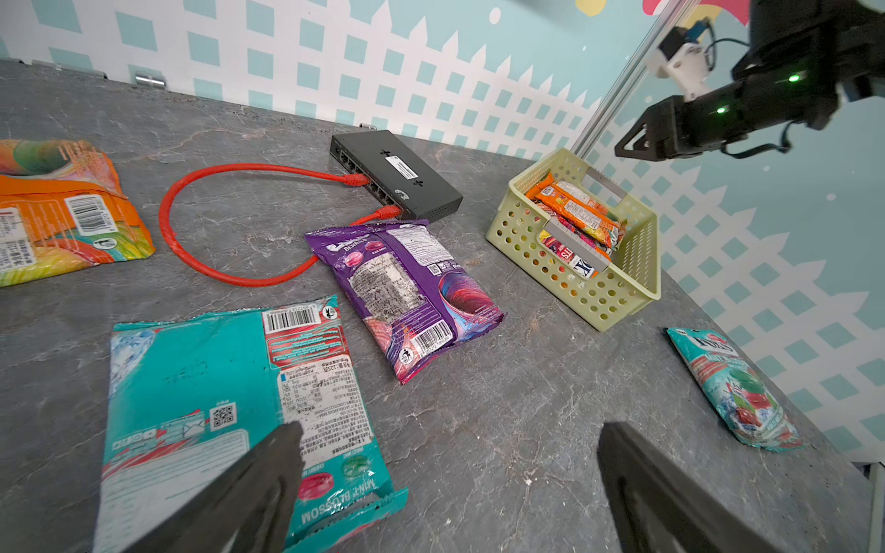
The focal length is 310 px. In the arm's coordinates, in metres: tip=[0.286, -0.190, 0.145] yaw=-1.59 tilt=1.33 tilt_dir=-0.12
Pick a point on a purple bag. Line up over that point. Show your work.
Purple bag: pixel (422, 306)
Spot straight below the gripper: (366, 528)
Offset right in the image ≈ 0.018 m
Offset up in the image ≈ 0.145 m
Image right, in the arm's axes = (cos(yaw), sin(yaw)) = (cos(-1.59), sin(-1.59)) = (-0.019, -1.000)
Image up, in the arm's axes = (-sin(yaw), cos(yaw)) = (1.000, -0.019)
Move = offset right × image right + offset up × image up = 0.018 × (-0.019, -1.000) + 0.145 × (1.000, -0.019) = (0.145, -0.021) m
Goal = tip + move = (0.286, -0.190) + (0.145, -0.021) = (0.431, -0.211) m
Length of the move = √(0.145² + (-0.021)²) = 0.147 m
Lined up before moving (within 0.02 m)? 0.147 ≥ 0.02, so no
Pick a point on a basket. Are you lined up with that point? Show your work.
Basket: pixel (622, 289)
Spot straight below the gripper: (366, 528)
Offset right in the image ≈ 0.243 m
Offset up in the image ≈ 0.211 m
Image right, in the arm's axes = (cos(yaw), sin(yaw)) = (cos(-1.59), sin(-1.59)) = (-0.019, -1.000)
Image up, in the arm's axes = (-sin(yaw), cos(yaw)) = (1.000, -0.019)
Move = offset right × image right + offset up × image up = 0.243 × (-0.019, -1.000) + 0.211 × (1.000, -0.019) = (0.206, -0.247) m
Goal = tip + move = (0.286, -0.190) + (0.206, -0.247) = (0.492, -0.437) m
Length of the move = √(0.206² + (-0.247)²) = 0.322 m
Lined up (within 0.02 m)? 0.322 ≥ 0.02, so no
